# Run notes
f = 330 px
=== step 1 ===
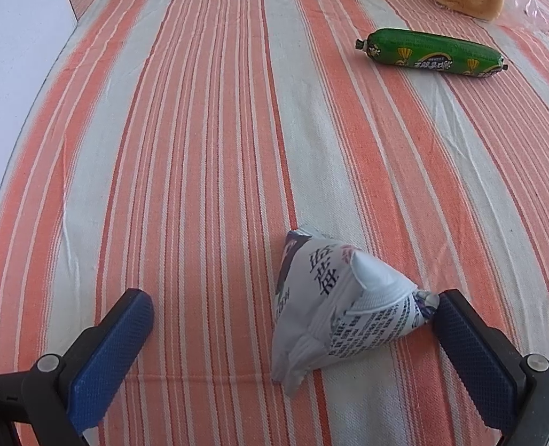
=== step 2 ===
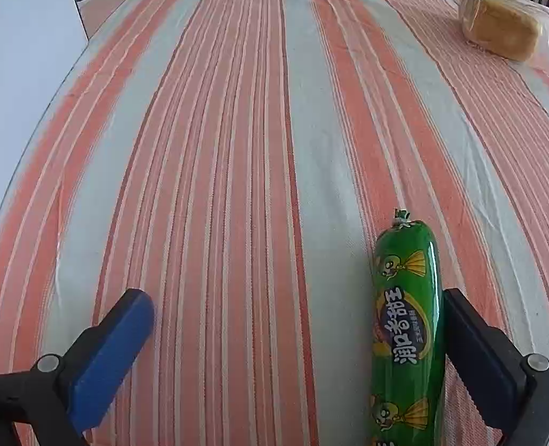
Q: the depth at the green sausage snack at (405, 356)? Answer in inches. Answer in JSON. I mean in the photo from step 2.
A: {"result_in": 3.4}
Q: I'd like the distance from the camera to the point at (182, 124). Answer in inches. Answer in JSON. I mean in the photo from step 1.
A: {"result_in": 6.2}
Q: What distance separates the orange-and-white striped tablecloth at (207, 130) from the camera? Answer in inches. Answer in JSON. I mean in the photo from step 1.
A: {"result_in": 6.1}
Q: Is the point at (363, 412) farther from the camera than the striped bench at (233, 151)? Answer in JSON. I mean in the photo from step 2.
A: {"result": false}
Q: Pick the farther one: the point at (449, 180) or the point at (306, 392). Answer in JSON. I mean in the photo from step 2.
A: {"result": "point at (449, 180)"}
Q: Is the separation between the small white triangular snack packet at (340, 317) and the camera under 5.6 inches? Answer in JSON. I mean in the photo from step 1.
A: {"result": true}
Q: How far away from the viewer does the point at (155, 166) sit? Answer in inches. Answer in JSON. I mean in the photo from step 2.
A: {"result_in": 6.0}
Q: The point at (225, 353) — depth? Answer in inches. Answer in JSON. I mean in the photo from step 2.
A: {"result_in": 4.2}
